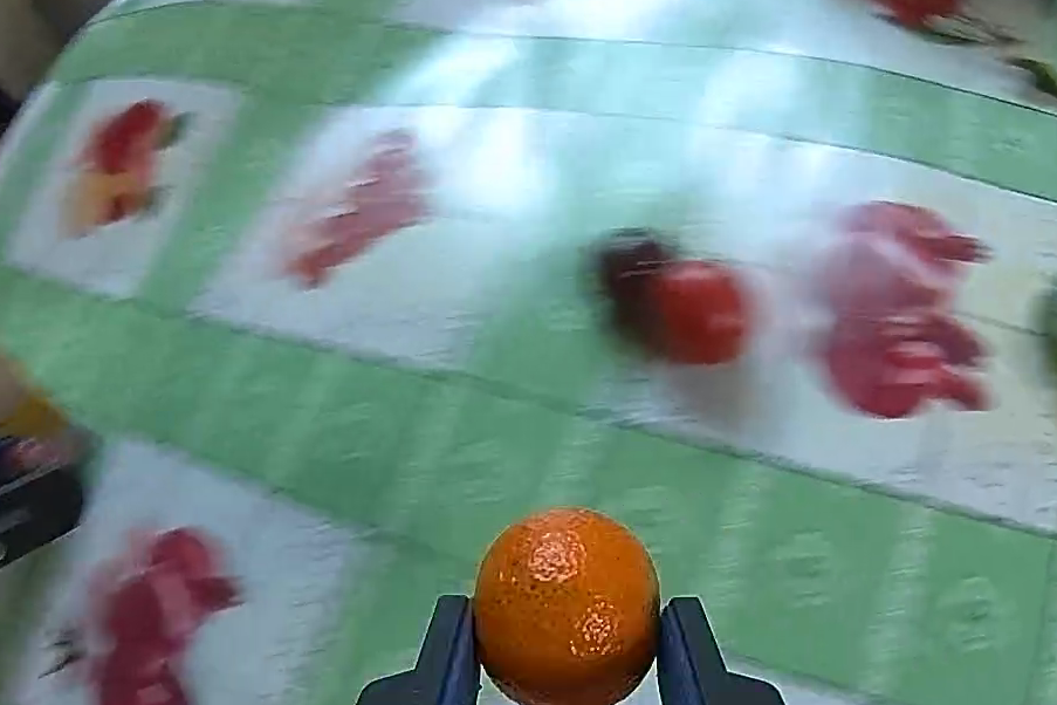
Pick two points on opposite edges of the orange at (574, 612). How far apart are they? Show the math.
Physical size: about 3.0 cm
Endpoints: (474, 612), (657, 612)
Size in the image = 657 - 474 = 183 px
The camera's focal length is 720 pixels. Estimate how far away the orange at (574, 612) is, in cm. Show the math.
Distance = focal length * physical size / size in the image = 720 * 3.0 / 183 = 11.8 cm
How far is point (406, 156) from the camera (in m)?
0.303
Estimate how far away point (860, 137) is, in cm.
25.1
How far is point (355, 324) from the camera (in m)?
0.265
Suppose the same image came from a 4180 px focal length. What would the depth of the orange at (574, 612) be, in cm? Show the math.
Distance = focal length * physical size / size in the image = 4180 * 3.0 / 183 = 68.5 cm
